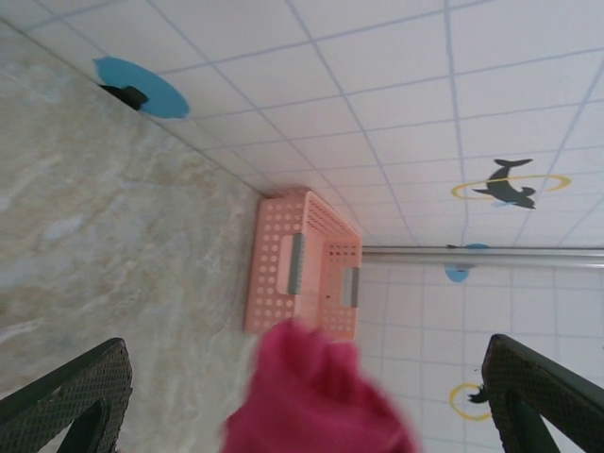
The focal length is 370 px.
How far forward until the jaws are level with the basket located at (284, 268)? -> Approx. 34.5 cm.
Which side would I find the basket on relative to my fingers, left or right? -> My answer: left.
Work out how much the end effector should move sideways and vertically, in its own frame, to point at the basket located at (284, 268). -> It's 2.7 cm to the left and 19.4 cm down in the gripper's frame.
